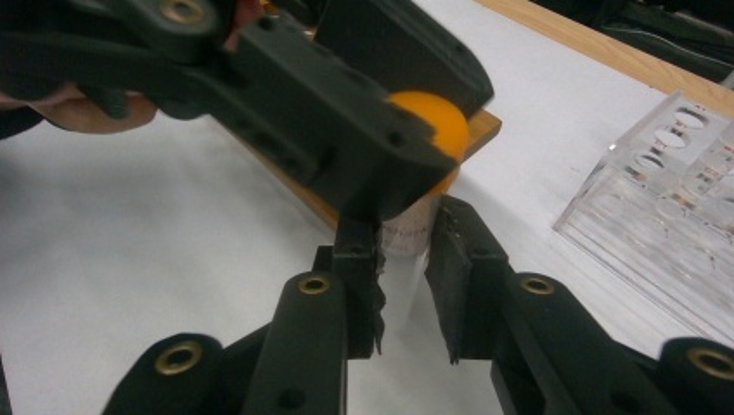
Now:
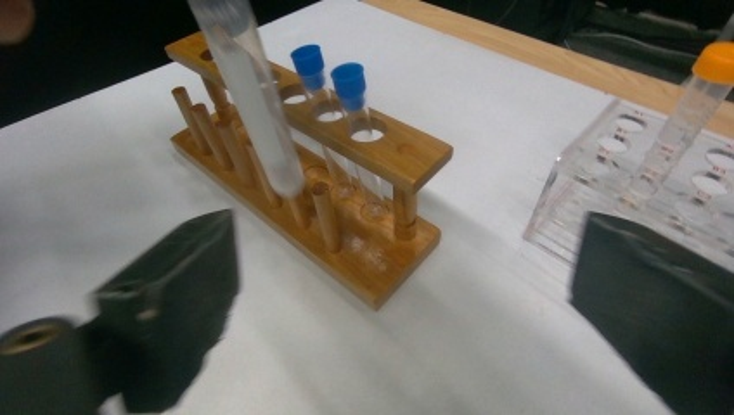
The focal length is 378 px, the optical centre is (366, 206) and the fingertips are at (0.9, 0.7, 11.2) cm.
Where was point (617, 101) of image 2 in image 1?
[677, 93]
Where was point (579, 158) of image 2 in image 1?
[633, 148]
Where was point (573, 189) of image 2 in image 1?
[612, 183]
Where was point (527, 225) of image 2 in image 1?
[559, 215]
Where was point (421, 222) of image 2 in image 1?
[449, 198]
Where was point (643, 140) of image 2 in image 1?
[703, 138]
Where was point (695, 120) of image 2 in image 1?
out of view
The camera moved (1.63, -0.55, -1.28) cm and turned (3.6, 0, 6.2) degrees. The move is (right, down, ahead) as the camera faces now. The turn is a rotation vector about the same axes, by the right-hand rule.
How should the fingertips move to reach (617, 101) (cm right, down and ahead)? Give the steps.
Match in image 1: (677, 93)
Lens distortion: small
With the camera's turn undone = (677, 93) rotated by (-3.6, 0, -6.2) degrees = (659, 86)
Disparity in x = 659 - 617 = 42 px
Pixels from centre = 659 - 366 = 293 px
Depth = (focal length × move right - pixels from centre × move ahead) / disparity = (378 × 1.63 - 293 × (-1.28)) / 42 = (616.14 - (-375.04)) / 42 = 991.18 / 42 = 23.6 cm
Right of the camera ≈ 15.8 cm
Down from the camera ≈ -6.7 cm
Offset = (right, down, depth) - fingertips = (15.8, -6.7, 23.6) - (0.9, 0.7, 11.2) = (14.9, -7.4, 12.4) cm
Between the fingers? no
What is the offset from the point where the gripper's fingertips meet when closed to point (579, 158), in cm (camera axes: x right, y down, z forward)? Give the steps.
Match in image 1: (633, 148)
Lens distortion: small
With the camera's turn undone = (633, 148) rotated by (-3.6, 0, -6.2) degrees = (624, 144)
Disparity in x = 624 - 579 = 45 px
Pixels from centre = 624 - 366 = 258 px
Depth = (focal length × move right - pixels from centre × move ahead) / disparity = (378 × 1.63 - 258 × (-1.28)) / 45 = (616.14 - (-330.24)) / 45 = 946.38 / 45 = 21.0 cm
Right of the camera = (x - centre x) × depth / focal length = (579 - 366) × 21.0 / 378 = 11.8 cm
Down from the camera = (y - centre y) × depth / focal length = (158 - 206) × 21.0 / 378 = -2.7 cm
Offset = (right, down, depth) - fingertips = (11.8, -2.7, 21.0) - (0.9, 0.7, 11.2) = (10.9, -3.4, 9.8) cm
Between the fingers? no
